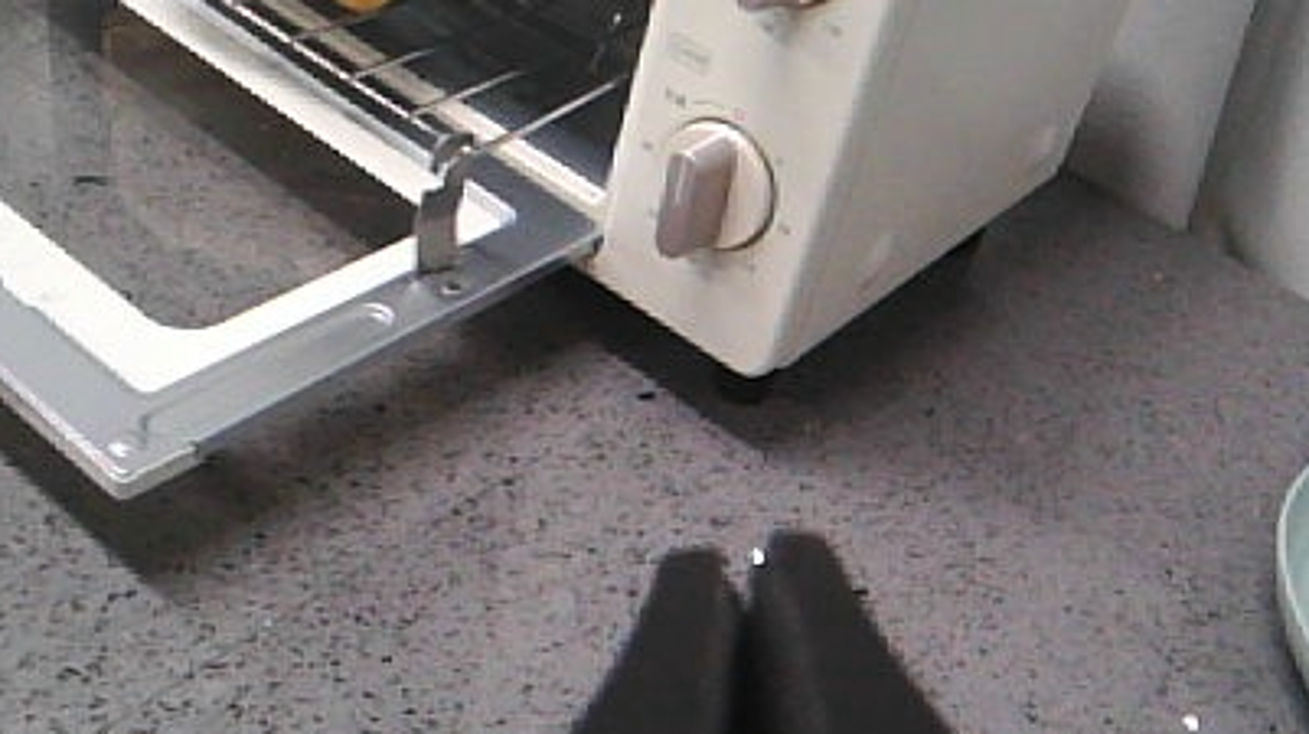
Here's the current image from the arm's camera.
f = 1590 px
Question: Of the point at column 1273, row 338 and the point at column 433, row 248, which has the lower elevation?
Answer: the point at column 1273, row 338

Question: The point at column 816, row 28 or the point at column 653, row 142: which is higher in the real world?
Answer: the point at column 816, row 28

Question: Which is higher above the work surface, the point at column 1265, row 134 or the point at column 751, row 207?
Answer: the point at column 751, row 207

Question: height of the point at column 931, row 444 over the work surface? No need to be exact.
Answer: 0 cm

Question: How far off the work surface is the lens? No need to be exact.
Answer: 29 cm

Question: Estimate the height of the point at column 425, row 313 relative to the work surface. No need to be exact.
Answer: 4 cm

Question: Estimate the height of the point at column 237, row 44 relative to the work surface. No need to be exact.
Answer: 3 cm

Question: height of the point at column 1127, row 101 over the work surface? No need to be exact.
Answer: 4 cm

